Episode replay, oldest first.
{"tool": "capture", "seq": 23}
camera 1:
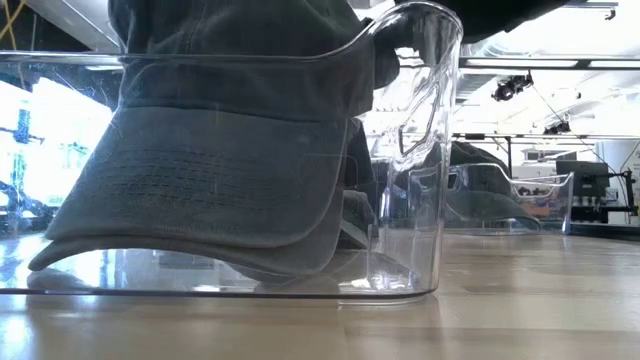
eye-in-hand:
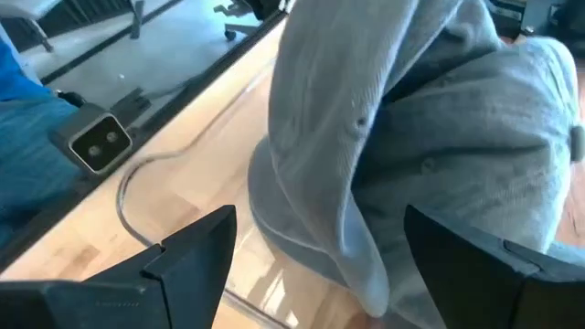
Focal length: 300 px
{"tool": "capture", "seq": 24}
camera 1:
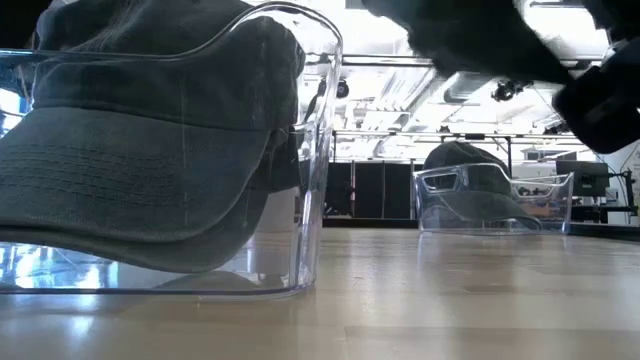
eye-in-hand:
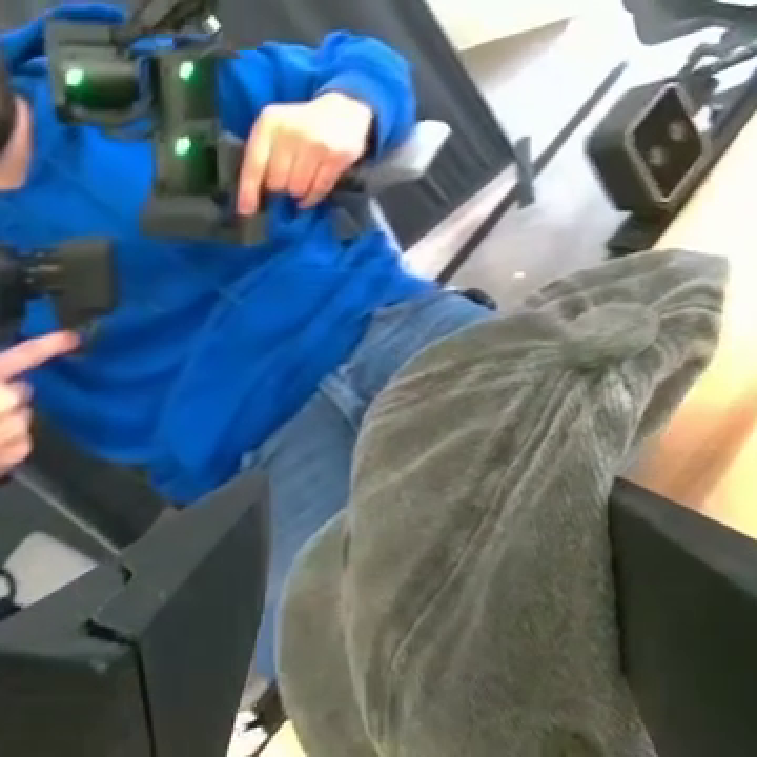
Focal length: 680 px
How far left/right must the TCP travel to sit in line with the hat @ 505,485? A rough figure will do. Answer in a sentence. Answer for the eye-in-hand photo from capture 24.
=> The sideways correction needed to align the end effector with the hat @ 505,485 is 1 cm right.
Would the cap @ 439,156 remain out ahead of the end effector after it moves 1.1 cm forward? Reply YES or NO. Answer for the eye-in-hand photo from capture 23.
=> YES.
